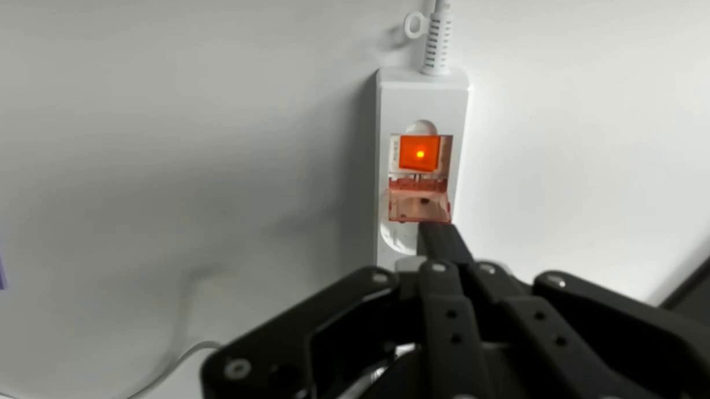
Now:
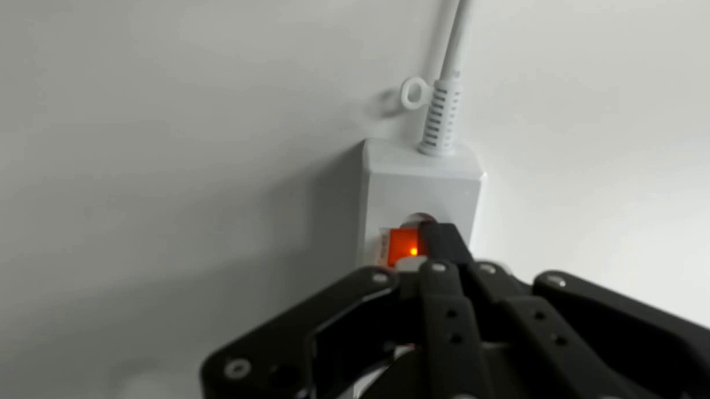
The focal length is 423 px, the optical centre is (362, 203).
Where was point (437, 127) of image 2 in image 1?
[434, 51]
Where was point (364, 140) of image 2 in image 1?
[378, 69]
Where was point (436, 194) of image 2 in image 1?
[433, 103]
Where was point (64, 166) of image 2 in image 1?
[145, 105]
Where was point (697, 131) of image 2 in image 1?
[654, 44]
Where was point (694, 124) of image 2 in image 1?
[651, 39]
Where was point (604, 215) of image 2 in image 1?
[580, 123]
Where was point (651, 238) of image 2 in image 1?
[622, 142]
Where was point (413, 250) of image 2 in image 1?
[419, 153]
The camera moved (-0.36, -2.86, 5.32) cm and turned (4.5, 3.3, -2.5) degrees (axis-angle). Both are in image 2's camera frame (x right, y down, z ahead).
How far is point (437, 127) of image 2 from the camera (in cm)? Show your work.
Match in image 1: (434, 51)
Lens distortion: small
Without the rotation = (434, 51) rotated by (-4.5, -3.3, 2.5) degrees = (413, 91)
Shift in y = 91 - 127 = -36 px
Pixels from centre = 91 - 203 = -112 px
Depth = (focal length * move down - pixels from centre * move ahead) / shift = (423 * (-2.86) - (-112) * 5.32) / (-36) = (-1209.78 - (-595.84)) / (-36) = -613.94 / (-36) = 17.1 cm
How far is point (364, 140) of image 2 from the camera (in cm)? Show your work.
Match in image 1: (378, 69)
Lens distortion: small
Without the rotation = (378, 69) rotated by (-4.5, -3.3, 2.5) degrees = (359, 105)
Shift in y = 105 - 140 = -35 px
Pixels from centre = 105 - 203 = -98 px
Depth = (focal length * move down - pixels from centre * move ahead) / shift = (423 * (-2.86) - (-98) * 5.32) / (-35) = (-1209.78 - (-521.36)) / (-35) = -688.42 / (-35) = 19.7 cm
